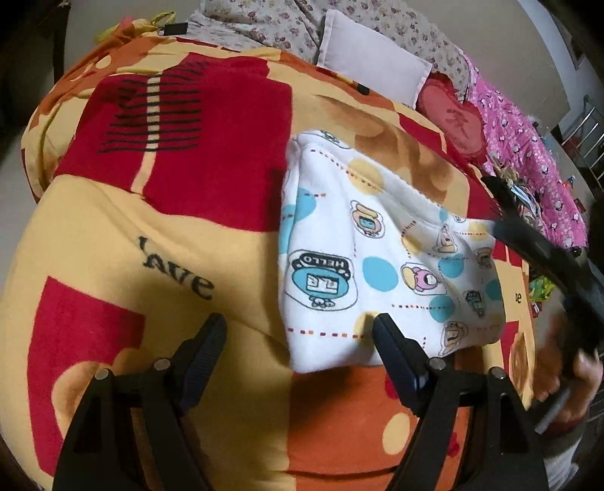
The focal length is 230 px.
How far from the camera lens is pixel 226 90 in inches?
6.13

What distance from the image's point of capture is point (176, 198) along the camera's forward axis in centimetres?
14.6

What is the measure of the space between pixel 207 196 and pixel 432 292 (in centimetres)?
18.3

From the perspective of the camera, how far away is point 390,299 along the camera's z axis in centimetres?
13.4

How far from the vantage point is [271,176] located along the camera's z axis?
0.582 feet

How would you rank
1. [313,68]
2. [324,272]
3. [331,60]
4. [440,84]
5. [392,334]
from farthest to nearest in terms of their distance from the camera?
1. [440,84]
2. [331,60]
3. [313,68]
4. [324,272]
5. [392,334]

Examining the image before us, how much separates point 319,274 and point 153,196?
0.129 m

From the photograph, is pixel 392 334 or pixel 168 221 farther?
pixel 168 221

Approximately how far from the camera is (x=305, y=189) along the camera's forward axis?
0.129m

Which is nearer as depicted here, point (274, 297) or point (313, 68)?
point (274, 297)

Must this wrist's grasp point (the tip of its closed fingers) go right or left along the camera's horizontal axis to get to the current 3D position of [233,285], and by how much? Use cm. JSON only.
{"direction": "left", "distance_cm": 4.0}

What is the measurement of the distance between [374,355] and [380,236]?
0.259ft

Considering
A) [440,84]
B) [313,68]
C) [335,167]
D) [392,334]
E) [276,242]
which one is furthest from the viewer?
[440,84]

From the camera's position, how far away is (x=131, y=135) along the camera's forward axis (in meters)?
0.146

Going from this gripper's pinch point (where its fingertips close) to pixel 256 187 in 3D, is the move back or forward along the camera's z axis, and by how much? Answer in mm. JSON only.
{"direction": "forward", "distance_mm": 41}

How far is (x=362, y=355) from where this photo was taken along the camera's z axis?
0.371ft

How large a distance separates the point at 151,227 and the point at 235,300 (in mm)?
75

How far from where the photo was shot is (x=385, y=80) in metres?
0.519

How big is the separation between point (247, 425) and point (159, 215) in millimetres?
143

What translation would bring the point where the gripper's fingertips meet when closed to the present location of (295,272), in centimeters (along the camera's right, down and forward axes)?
(-0.2, -2.5, -1.7)

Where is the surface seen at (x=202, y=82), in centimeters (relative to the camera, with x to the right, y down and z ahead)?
(-8.5, -14.9, 14.8)

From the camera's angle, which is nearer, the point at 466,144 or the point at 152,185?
the point at 152,185

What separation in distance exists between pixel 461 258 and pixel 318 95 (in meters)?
0.193

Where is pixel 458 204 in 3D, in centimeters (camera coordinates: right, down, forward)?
(20.5, -6.4, 24.3)

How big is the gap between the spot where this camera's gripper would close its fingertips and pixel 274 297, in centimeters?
2.2

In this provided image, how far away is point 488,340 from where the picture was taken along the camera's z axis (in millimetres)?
147

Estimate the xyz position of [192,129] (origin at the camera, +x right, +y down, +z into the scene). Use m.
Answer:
(-0.090, -0.104, 0.160)
